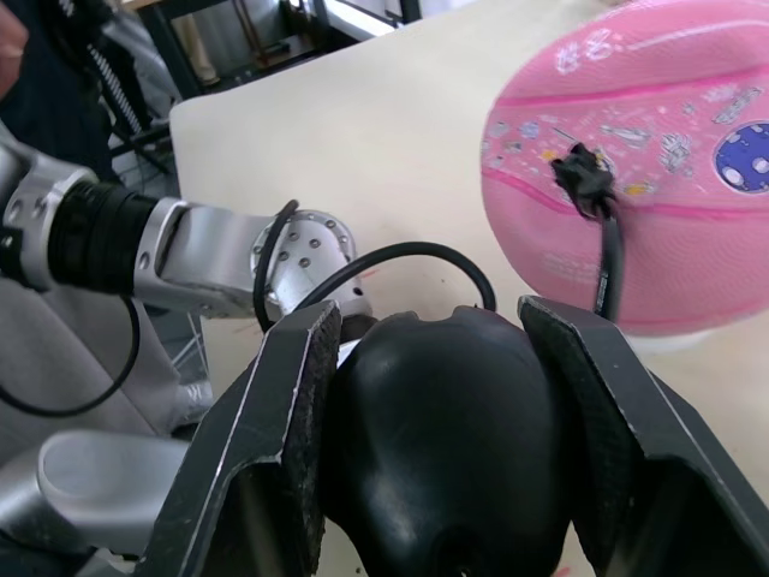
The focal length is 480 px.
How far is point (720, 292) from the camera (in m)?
0.192
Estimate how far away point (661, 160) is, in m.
0.197
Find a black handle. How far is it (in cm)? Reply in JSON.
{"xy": [451, 445], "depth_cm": 6.6}
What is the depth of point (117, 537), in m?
0.372
